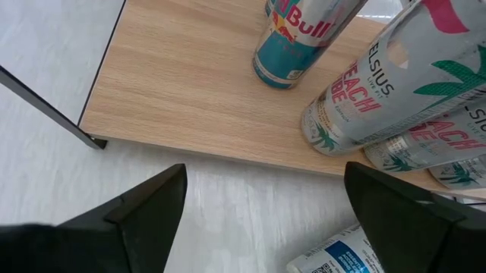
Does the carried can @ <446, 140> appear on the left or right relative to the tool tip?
right
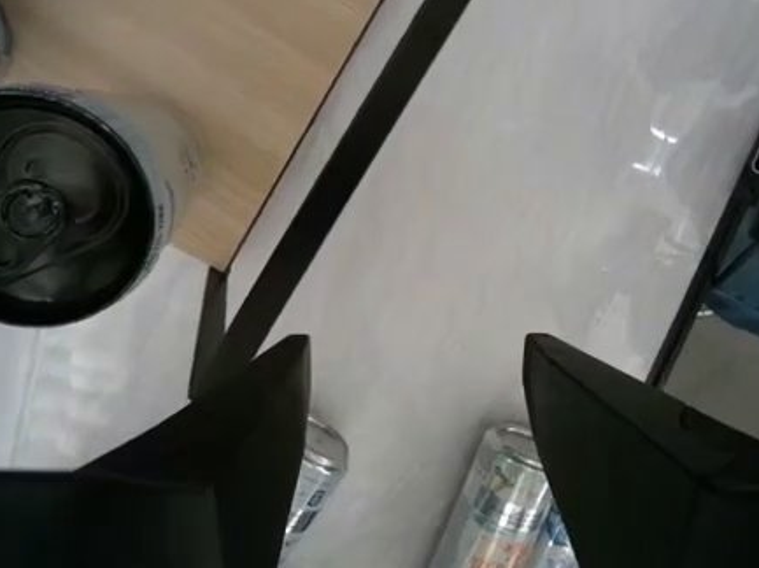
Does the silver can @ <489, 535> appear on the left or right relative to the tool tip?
right
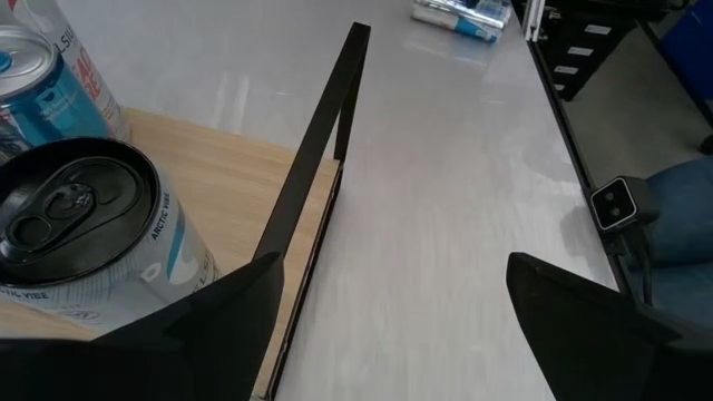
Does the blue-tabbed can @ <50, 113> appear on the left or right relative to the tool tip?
left
